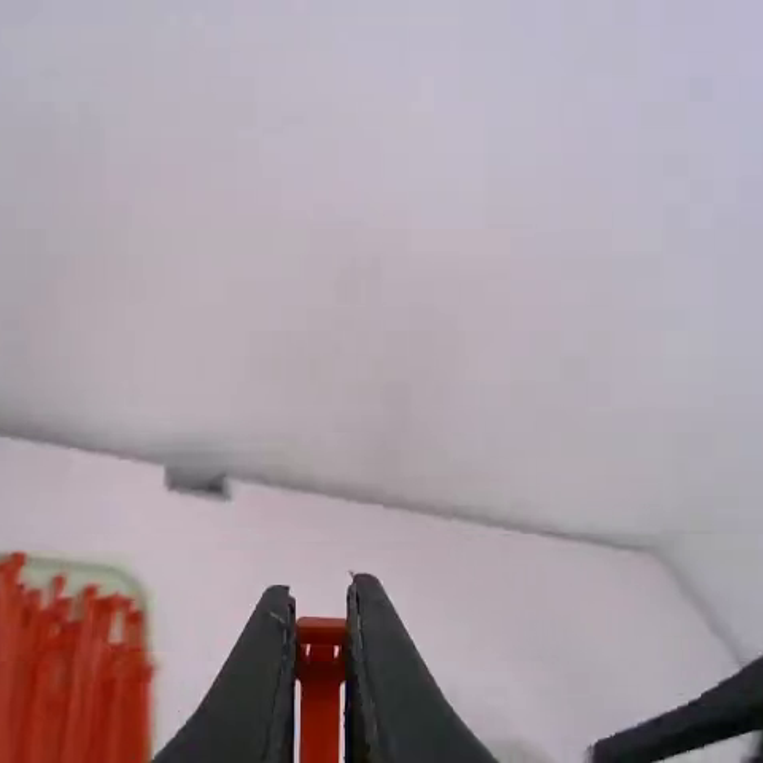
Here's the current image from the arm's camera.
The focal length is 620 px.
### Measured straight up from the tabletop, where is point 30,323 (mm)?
114

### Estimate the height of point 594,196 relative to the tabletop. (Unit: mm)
406

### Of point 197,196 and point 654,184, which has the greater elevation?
point 654,184

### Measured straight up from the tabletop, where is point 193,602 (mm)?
0

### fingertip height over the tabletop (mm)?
347

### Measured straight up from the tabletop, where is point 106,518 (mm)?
0

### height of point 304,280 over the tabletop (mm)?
230

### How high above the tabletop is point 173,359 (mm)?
117

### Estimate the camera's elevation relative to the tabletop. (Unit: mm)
416

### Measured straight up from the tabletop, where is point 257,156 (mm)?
306

